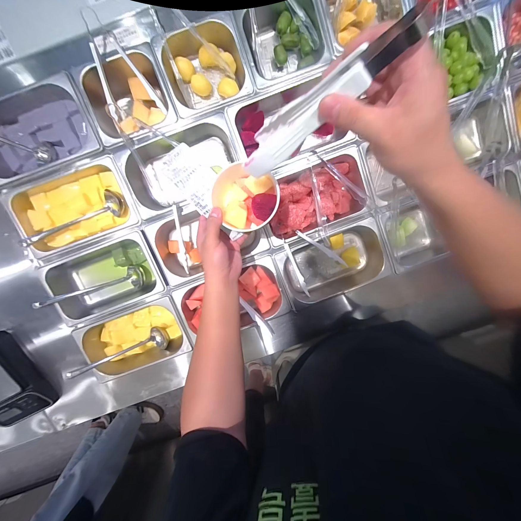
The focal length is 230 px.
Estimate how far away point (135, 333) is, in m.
0.528
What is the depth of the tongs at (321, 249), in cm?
53.6
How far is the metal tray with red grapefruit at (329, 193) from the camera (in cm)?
52.9
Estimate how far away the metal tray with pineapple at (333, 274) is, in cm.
56.9
